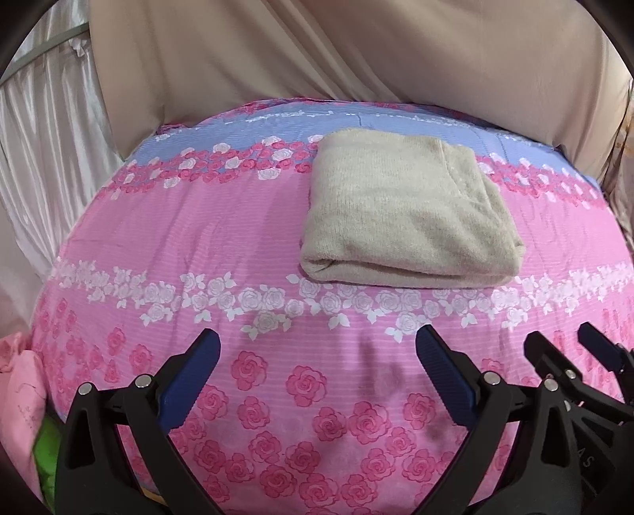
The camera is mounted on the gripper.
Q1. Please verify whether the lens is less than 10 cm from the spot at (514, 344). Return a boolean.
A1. False

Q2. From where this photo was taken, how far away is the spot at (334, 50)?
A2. About 41.6 cm

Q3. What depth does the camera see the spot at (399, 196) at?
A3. About 22.8 cm

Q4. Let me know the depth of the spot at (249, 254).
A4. About 28.7 cm

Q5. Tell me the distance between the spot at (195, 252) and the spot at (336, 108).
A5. About 45.5 cm

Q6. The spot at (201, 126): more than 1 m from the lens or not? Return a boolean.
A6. False

